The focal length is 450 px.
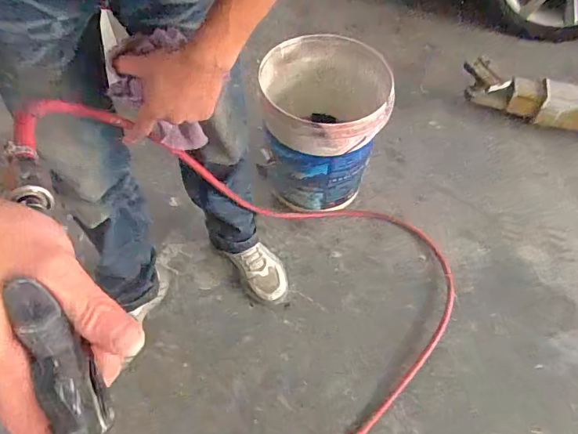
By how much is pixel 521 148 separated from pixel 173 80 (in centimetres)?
119.9

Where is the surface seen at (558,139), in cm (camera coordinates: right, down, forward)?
(84.8, -24.5, 143.0)

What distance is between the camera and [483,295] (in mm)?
1141

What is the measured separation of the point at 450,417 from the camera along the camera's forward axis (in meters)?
1.00

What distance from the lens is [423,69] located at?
1590 millimetres

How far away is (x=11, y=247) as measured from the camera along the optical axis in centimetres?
21.4

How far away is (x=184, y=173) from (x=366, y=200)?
548 mm

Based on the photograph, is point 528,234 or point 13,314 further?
point 528,234

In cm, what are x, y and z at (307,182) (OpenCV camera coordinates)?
(4.5, -8.5, 110.4)

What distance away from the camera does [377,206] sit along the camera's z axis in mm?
1282

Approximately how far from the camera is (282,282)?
109.9 cm

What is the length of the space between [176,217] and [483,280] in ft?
2.70

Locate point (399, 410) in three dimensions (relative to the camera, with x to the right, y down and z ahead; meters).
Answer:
(0.241, 0.425, 0.998)

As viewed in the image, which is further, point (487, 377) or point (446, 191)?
point (446, 191)

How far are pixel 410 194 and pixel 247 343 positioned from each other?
0.64m

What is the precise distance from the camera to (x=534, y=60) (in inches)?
61.73

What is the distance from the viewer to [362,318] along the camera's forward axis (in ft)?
3.62

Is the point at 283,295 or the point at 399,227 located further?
the point at 399,227

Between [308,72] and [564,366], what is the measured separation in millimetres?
934

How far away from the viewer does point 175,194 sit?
1.25 metres

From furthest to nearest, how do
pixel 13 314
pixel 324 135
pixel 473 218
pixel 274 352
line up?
1. pixel 473 218
2. pixel 274 352
3. pixel 324 135
4. pixel 13 314

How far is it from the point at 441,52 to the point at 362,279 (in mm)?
889

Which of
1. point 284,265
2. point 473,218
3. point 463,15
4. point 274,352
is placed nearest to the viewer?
point 274,352
